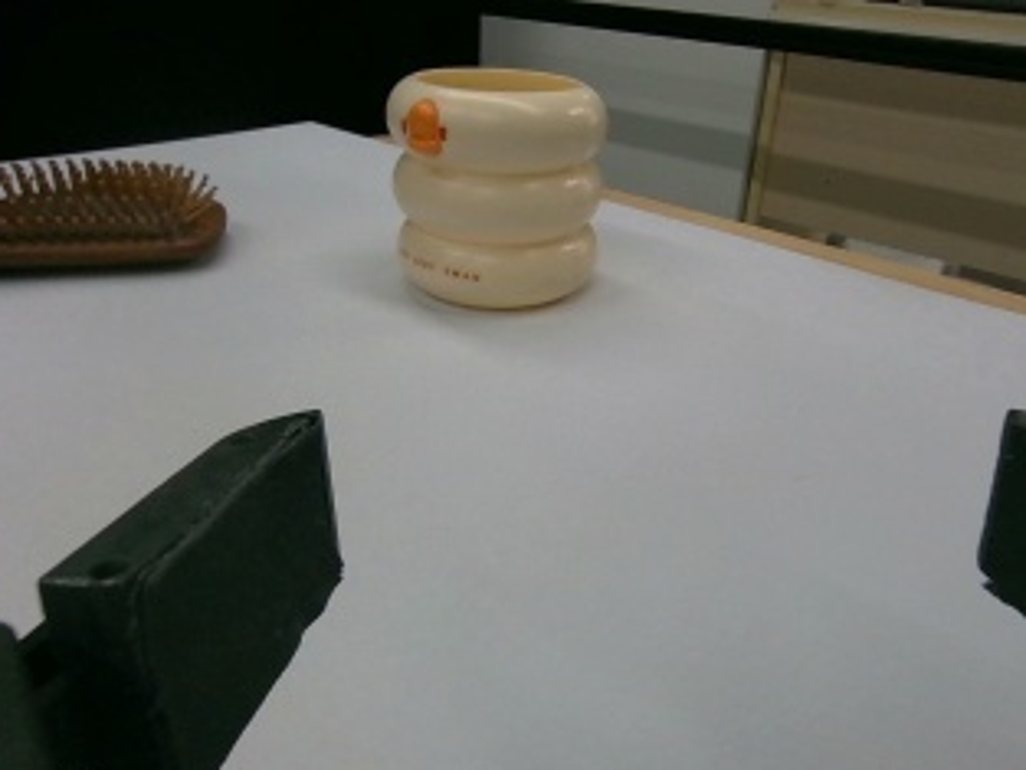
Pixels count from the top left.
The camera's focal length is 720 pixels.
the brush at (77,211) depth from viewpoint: 14.4 inches
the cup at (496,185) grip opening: 3.8 inches
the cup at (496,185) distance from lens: 12.4 inches
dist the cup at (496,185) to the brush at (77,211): 9.0 inches
